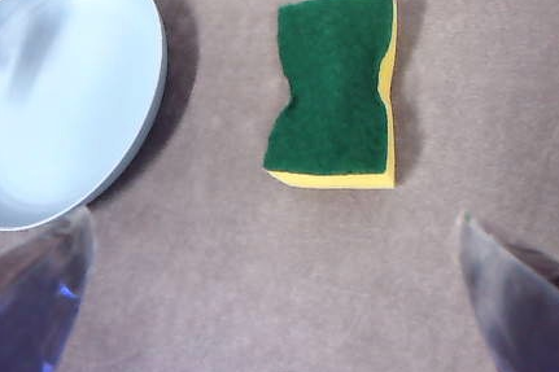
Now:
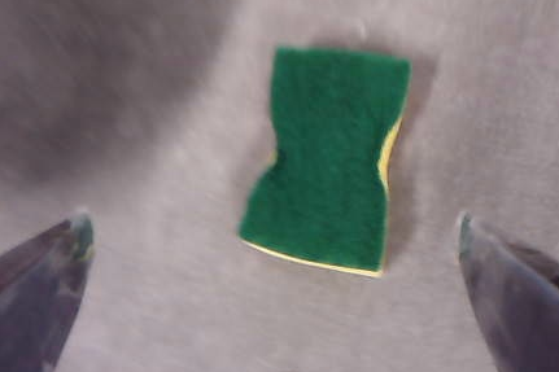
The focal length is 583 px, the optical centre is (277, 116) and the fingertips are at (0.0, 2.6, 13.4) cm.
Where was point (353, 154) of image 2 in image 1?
[352, 80]
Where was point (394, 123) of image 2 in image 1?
[387, 50]
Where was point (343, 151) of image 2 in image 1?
[342, 78]
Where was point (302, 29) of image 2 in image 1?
out of view
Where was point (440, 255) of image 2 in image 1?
[448, 162]
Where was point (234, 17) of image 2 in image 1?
[247, 1]
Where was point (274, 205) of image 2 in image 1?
[290, 134]
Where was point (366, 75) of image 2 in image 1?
[355, 12]
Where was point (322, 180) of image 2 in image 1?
[327, 105]
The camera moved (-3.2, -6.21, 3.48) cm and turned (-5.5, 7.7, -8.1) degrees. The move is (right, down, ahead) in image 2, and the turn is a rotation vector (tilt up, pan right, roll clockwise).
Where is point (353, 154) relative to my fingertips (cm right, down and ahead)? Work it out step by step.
Same point in image 1: (352, 80)
Lens distortion: small
Without the rotation = (352, 80) rotated by (5.5, -7.7, 8.1) degrees = (282, 29)
Shift in y = 29 - 154 = -125 px
Pixels from centre = 29 - 116 = -87 px
Depth = (focal length × move down - pixels from centre × move ahead) / shift = (583 × (-6.21) - (-87) × 3.48) / (-125) = (-3620.43 - (-302.76)) / (-125) = -3317.67 / (-125) = 26.5 cm
Right of the camera = (x - centre x) × depth / focal length = (353 - 277) × 26.5 / 583 = 3.5 cm
Down from the camera = (y - centre y) × depth / focal length = (154 - 116) × 26.5 / 583 = 1.7 cm
From the fingertips = (right, down, depth) - fingertips = (3.5, 1.7, 26.5) - (0.0, 2.6, 13.4) = (3.5, -0.9, 13.1) cm
Between the fingers? no
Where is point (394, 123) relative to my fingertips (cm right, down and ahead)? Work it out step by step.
Same point in image 1: (387, 50)
Lens distortion: small
Without the rotation = (387, 50) rotated by (5.5, -7.7, 8.1) degrees = (321, 5)
Shift in y = 5 - 123 = -118 px
Pixels from centre = 5 - 116 = -111 px
Depth = (focal length × move down - pixels from centre × move ahead) / shift = (583 × (-6.21) - (-111) × 3.48) / (-118) = (-3620.43 - (-386.28)) / (-118) = -3234.15 / (-118) = 27.4 cm
Right of the camera = (x - centre x) × depth / focal length = (394 - 277) × 27.4 / 583 = 5.5 cm
Down from the camera = (y - centre y) × depth / focal length = (123 - 116) × 27.4 / 583 = 0.3 cm
From the fingertips = (right, down, depth) - fingertips = (5.5, 0.3, 27.4) - (0.0, 2.6, 13.4) = (5.5, -2.3, 14.0) cm
Between the fingers? no
